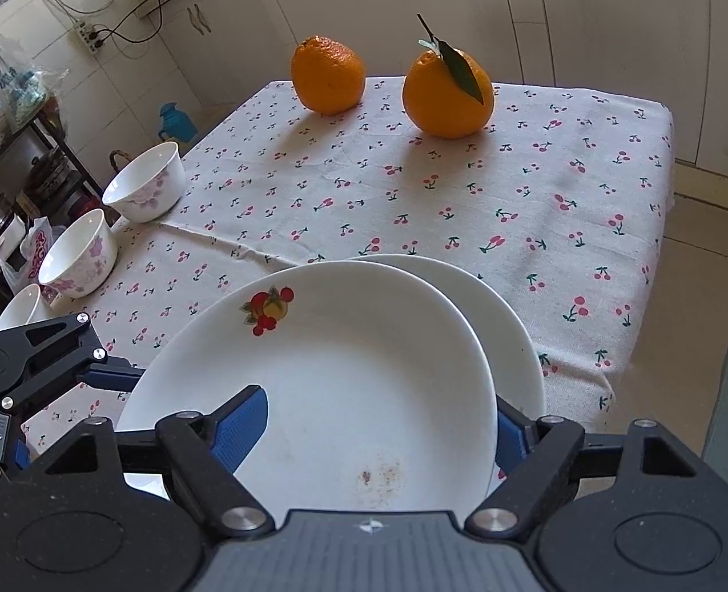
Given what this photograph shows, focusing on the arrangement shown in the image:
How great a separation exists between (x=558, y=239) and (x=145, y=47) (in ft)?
6.608

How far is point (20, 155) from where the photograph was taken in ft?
4.149

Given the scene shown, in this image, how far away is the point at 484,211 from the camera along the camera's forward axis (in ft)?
0.949

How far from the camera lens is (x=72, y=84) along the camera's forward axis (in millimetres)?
1340

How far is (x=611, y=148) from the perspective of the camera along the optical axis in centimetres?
28.7

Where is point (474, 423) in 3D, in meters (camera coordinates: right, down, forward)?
(0.034, 0.039, 0.123)

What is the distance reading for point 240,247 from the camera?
35.5 centimetres

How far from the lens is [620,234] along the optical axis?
24.0 cm

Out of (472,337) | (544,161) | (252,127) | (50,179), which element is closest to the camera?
(472,337)

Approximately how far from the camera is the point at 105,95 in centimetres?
148.5

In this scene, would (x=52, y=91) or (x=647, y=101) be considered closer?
(x=647, y=101)

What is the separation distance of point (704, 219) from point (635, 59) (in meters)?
0.422

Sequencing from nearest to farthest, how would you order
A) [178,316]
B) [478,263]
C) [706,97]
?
1. [478,263]
2. [178,316]
3. [706,97]

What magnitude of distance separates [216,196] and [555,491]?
1.427 ft

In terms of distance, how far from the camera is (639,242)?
23.0cm

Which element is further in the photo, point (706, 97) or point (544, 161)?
point (706, 97)

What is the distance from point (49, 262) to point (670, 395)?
0.993 meters

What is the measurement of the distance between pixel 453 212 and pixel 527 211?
0.055 m

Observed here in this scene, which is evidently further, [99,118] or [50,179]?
[99,118]

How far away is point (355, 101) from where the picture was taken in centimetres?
44.4

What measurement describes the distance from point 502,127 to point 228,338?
0.293 metres

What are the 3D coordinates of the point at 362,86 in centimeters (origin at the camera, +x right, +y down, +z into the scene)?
(-0.3, -23.3, 43.5)

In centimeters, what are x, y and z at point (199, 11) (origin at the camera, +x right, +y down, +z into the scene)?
(-64.6, -110.9, 130.2)
